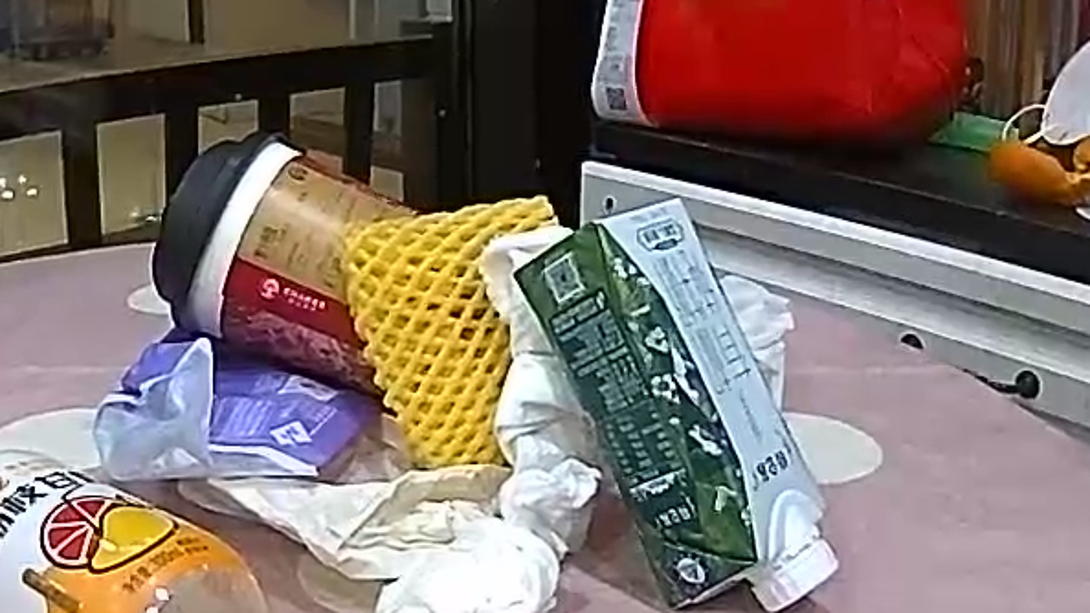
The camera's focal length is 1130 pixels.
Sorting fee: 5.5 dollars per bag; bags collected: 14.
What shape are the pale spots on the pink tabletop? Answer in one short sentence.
The pale spots are round.
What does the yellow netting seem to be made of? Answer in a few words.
Soft plastic foam
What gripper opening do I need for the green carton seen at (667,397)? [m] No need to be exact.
~0.06 m
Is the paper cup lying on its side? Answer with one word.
Yes
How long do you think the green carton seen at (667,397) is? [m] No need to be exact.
~0.13 m
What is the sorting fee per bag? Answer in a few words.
5.5 dollars
